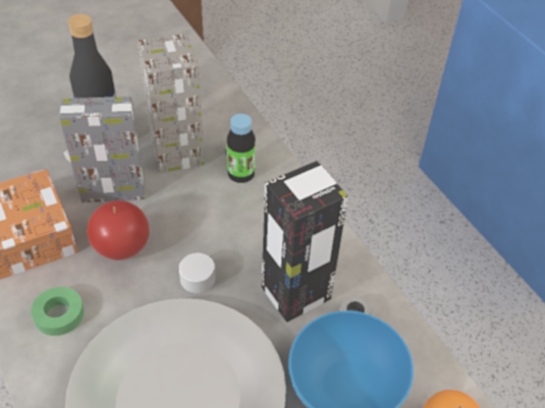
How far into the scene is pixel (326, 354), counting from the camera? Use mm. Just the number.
921
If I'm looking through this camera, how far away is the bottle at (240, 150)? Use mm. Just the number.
1065
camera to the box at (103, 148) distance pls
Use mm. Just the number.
1003
